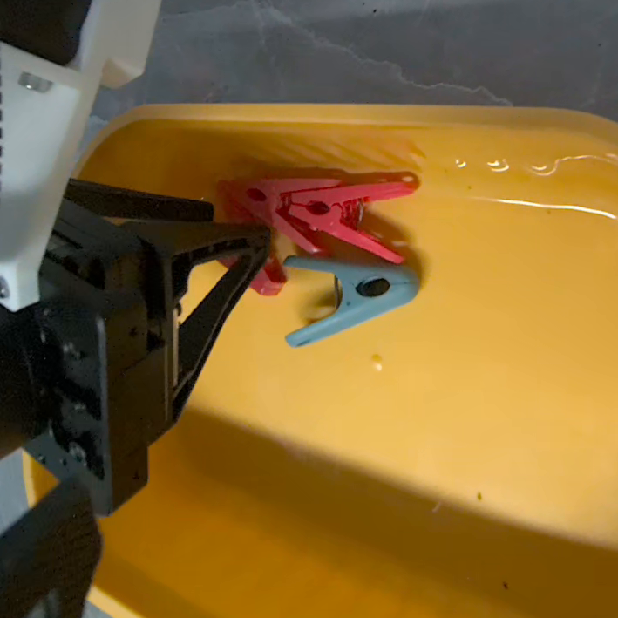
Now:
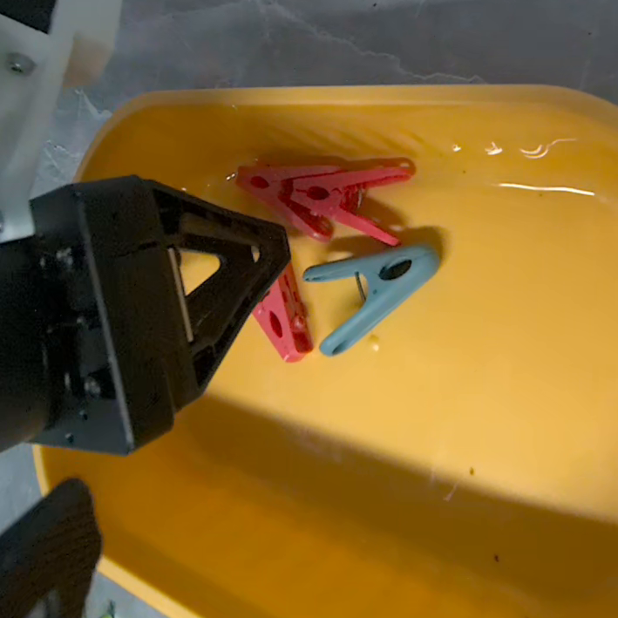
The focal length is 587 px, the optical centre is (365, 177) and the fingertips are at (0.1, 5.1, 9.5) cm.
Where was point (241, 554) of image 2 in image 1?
[236, 581]
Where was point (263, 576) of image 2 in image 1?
[259, 604]
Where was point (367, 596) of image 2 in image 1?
out of view
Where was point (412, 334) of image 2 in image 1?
[411, 351]
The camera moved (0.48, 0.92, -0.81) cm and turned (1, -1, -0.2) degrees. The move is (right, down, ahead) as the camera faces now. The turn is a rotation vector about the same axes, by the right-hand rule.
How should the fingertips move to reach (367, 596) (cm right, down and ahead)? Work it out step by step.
In image 1: out of view, so can't triangulate
Depth by eye ~ 19.3 cm
Right of the camera ~ 0.0 cm
Down from the camera ~ 12.9 cm
Offset = (right, down, depth) - fingertips = (0.0, 12.9, 19.3) - (0.1, 5.1, 9.5) = (-0.1, 7.8, 9.8) cm
Between the fingers? no
